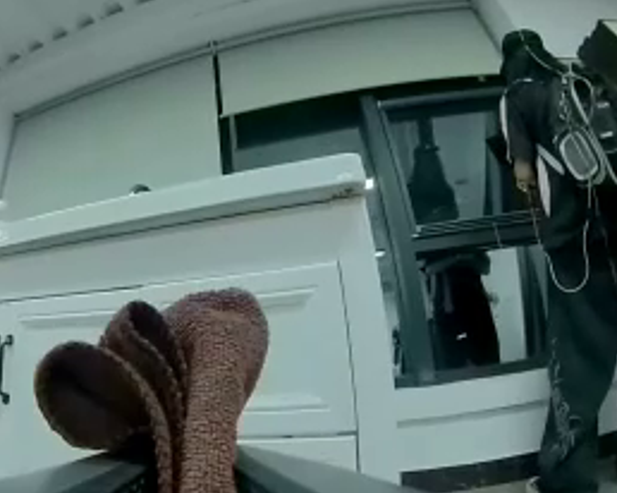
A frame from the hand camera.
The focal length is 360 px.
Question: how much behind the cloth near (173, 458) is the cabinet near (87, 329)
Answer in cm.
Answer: 40.6 cm.

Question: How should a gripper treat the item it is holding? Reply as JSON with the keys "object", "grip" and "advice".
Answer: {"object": "folded cloth", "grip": "gentle but secure", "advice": "Keep the folds pinched together so it does not slip or come open, and lower it slowly onto a flat surface."}

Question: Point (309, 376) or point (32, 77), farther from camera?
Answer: Point (32, 77).

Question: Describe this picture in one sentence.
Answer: A folded brownish cloth is held up in front of white cabinetry, with a person in dark clothes wearing gear and cables standing by a dark-framed window on the right.

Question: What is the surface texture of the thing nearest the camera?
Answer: Nubby, like terry towelling

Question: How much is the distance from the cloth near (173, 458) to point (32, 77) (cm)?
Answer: 307.1 cm.

